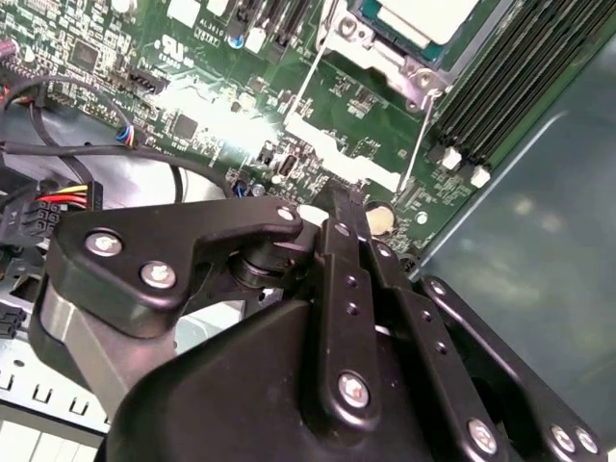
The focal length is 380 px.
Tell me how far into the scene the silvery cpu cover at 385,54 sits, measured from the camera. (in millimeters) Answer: 184
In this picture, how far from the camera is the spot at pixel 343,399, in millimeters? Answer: 60
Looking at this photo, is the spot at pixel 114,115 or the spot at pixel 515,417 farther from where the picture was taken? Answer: spot at pixel 114,115
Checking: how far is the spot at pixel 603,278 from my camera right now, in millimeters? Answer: 242
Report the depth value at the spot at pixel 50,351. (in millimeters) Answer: 77
